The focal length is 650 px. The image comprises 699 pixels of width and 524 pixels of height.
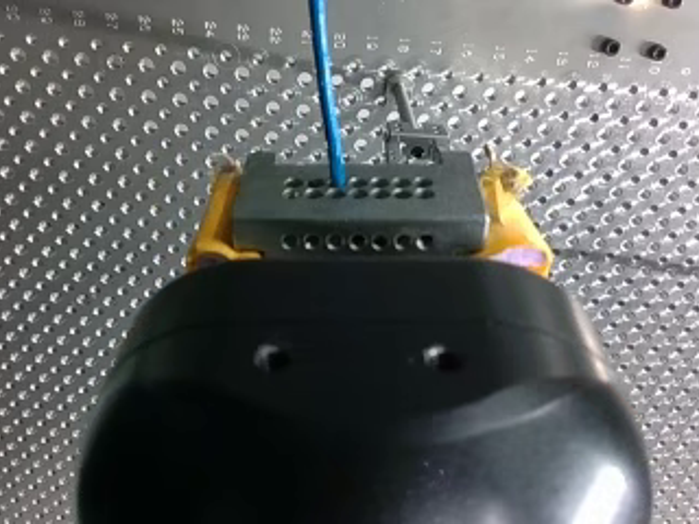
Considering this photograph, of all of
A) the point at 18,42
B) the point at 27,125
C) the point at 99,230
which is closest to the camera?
the point at 18,42

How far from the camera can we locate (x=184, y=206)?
1.520 feet

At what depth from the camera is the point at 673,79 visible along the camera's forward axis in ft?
1.397

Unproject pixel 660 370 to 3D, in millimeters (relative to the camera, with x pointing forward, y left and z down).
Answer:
(544, -255, 89)

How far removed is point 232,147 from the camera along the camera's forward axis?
44.2 centimetres

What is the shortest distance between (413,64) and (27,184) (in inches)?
10.97

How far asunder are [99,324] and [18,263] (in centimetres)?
7.5

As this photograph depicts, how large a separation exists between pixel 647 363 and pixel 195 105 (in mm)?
407

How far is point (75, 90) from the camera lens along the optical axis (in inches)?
16.59

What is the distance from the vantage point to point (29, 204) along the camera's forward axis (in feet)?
1.508

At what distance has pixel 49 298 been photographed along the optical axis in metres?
0.499

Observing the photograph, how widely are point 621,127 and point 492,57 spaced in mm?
101

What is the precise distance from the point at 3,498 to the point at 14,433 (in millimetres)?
89

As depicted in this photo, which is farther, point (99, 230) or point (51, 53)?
point (99, 230)

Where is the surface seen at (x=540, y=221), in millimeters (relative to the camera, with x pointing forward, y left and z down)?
(475, -137, -29)

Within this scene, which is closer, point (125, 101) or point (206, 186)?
point (125, 101)

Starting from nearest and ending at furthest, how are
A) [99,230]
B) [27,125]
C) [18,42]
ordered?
[18,42], [27,125], [99,230]

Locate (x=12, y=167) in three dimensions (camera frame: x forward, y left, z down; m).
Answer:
(0.446, 0.231, -0.065)

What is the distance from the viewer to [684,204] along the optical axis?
1.540 feet

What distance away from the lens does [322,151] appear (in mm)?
446

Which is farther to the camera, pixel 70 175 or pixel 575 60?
pixel 70 175

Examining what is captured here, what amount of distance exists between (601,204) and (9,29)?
40.7cm

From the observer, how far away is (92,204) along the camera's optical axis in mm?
461
